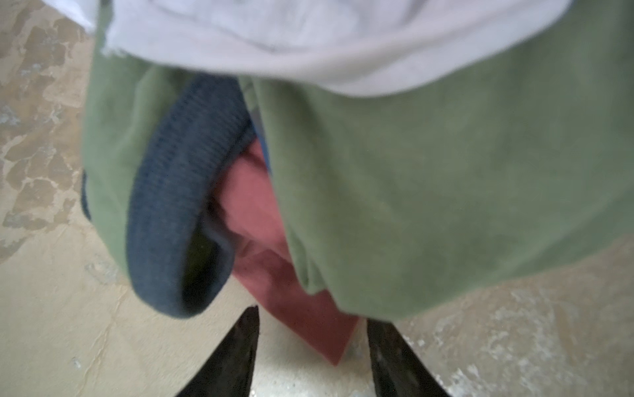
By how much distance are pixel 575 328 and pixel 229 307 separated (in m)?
0.161

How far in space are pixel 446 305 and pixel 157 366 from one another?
5.90 inches

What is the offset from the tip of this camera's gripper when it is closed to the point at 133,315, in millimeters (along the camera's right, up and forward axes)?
(-98, -11, 28)

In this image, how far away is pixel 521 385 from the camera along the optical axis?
0.319 ft

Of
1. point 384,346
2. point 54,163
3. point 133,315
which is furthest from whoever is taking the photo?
point 54,163

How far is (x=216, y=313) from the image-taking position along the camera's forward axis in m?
0.118

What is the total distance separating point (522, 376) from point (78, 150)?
0.881ft

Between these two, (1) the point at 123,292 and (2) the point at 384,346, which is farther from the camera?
(1) the point at 123,292

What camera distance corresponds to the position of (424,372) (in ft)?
0.205

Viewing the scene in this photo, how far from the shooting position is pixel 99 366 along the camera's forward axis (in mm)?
121

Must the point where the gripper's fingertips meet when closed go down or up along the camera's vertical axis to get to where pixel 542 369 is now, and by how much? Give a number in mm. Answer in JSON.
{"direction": "down", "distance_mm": 20}

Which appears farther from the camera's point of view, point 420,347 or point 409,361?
point 420,347

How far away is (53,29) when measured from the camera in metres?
0.164

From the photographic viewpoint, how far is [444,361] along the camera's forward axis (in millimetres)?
102

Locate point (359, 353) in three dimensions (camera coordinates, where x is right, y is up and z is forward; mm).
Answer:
(22, -71, 107)

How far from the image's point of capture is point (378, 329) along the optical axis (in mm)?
83

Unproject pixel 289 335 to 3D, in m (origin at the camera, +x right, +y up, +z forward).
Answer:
(-0.012, -0.065, 0.112)

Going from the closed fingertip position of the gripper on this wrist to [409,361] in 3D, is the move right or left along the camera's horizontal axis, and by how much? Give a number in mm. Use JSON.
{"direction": "right", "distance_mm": 29}

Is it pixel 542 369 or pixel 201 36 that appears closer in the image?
pixel 201 36

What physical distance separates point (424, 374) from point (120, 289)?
15.4 centimetres

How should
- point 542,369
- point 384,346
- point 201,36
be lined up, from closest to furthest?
point 201,36 → point 384,346 → point 542,369

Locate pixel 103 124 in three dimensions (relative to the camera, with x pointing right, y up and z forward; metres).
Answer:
(-0.057, 0.018, 0.060)

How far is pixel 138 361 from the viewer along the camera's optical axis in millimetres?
119

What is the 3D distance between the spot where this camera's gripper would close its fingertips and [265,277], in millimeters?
30

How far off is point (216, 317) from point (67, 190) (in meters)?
0.124

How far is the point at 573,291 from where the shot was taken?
3.97 inches

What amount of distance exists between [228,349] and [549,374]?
0.444ft
